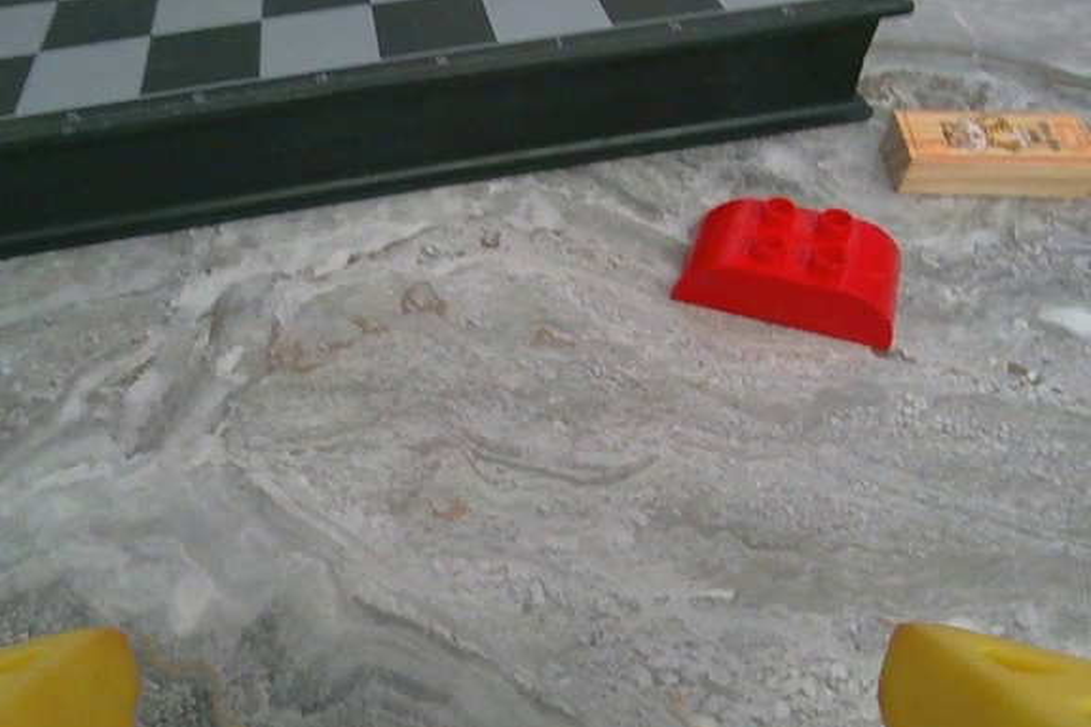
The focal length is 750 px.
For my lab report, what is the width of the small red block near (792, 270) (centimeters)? ~3.6 cm.
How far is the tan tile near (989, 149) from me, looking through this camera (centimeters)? ~24.2 cm.
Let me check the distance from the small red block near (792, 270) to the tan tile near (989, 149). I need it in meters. ~0.097 m.
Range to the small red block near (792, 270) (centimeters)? ~20.9 cm.
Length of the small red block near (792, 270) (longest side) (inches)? ~2.3 in.
